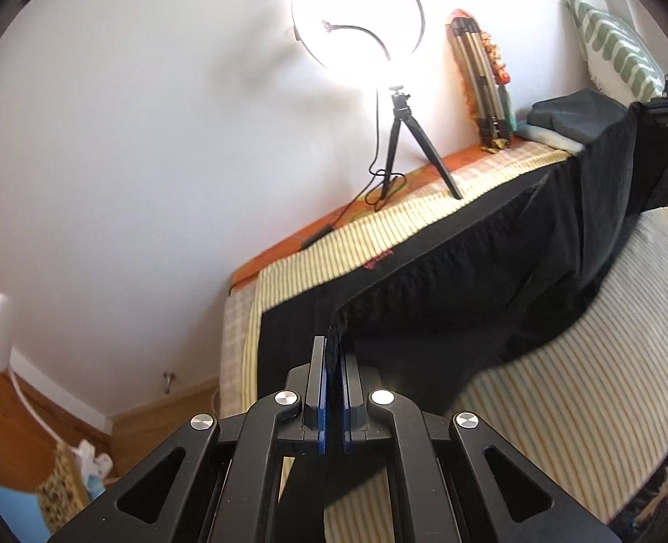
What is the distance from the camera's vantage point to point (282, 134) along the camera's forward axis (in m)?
0.421

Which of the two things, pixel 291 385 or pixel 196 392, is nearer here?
pixel 291 385

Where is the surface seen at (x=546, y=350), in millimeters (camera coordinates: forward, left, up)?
(186, -197, -73)

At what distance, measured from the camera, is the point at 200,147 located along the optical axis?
1.291ft

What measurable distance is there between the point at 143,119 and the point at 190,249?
280 millimetres

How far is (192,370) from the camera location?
732mm

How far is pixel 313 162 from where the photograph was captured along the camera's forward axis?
1.533 ft

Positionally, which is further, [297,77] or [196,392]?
[196,392]

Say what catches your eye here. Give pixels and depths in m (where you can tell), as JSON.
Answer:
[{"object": "small red logo", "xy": [378, 259], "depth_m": 0.368}, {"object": "folded tripod", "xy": [480, 81], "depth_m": 0.379}, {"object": "small tripod", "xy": [402, 111], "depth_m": 0.372}, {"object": "striped bed", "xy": [582, 378]}]

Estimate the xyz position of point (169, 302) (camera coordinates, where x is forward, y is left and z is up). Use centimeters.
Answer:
(56.4, 39.6, -7.5)

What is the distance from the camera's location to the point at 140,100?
303 millimetres

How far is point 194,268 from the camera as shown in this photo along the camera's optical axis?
0.532 m

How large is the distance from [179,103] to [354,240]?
38.0 cm

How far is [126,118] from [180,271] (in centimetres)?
34.5

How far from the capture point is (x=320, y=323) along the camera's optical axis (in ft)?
1.094

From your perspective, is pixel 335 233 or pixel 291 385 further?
pixel 335 233

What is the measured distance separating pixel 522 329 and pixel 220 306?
0.605m

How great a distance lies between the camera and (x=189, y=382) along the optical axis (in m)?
0.762
